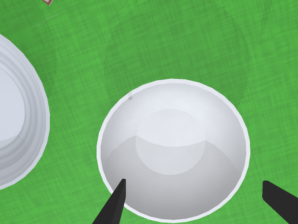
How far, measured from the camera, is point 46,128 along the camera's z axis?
18.2 centimetres

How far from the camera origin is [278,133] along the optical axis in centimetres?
20.2

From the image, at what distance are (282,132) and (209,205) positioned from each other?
0.09 m

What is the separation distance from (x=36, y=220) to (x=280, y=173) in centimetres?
23.8

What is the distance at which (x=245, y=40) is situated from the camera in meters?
0.19

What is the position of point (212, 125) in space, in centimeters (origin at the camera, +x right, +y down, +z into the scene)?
(5.3, 1.2, 19.2)

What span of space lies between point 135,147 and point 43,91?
8.8 centimetres

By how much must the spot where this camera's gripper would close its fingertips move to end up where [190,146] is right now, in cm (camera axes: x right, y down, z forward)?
(0.7, -2.1, 4.9)

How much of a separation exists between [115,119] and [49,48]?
0.273ft

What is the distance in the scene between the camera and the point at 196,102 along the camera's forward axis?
7.27 inches

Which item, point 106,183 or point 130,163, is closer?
point 106,183

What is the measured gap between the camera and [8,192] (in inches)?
8.75

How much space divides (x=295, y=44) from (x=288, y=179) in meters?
0.12

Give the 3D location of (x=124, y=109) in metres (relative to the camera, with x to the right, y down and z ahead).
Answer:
(-0.019, -0.002, 0.178)

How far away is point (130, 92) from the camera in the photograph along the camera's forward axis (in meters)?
0.17

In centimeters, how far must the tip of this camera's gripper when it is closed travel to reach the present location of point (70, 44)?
14.8

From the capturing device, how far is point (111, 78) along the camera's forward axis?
0.643ft

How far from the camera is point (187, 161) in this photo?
0.675 feet

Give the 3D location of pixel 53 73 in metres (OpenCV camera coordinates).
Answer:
(-0.082, -0.033, 0.197)

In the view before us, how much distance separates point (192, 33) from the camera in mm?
186

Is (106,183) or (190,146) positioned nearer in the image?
(106,183)
